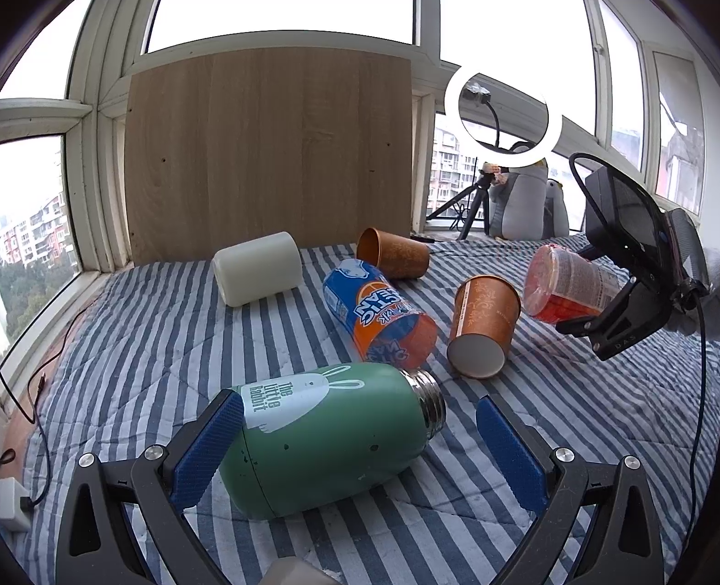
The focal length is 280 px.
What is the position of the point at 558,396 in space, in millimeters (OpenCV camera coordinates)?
(187, 94, 203)

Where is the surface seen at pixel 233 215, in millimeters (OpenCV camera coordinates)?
(-221, -137, 448)

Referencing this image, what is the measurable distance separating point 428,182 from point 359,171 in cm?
20.9

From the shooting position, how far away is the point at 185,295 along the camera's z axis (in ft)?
1.093

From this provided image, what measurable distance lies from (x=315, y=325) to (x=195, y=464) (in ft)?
0.769

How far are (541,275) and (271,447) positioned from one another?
0.283 metres

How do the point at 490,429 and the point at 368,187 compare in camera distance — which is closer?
the point at 490,429

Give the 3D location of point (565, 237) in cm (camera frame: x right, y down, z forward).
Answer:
(61.6, -17.6, 67.4)

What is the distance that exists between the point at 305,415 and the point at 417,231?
1.965 ft

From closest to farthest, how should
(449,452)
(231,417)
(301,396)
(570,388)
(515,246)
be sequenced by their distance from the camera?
(231,417)
(301,396)
(449,452)
(570,388)
(515,246)

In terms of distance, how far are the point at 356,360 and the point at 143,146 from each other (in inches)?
20.15

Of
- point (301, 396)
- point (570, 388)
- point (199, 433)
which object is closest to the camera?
point (199, 433)

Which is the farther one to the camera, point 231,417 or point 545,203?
point 545,203

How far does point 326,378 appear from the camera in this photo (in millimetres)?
138

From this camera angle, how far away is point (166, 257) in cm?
42.9

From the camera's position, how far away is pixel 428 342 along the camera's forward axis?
22.9cm

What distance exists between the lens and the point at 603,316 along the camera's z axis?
0.184 m

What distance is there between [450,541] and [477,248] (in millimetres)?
533

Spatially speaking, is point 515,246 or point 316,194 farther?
point 515,246

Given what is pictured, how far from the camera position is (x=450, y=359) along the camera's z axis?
0.777 feet

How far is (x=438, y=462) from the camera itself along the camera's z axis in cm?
15.8

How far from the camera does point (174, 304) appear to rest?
312mm

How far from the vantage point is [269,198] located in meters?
0.458
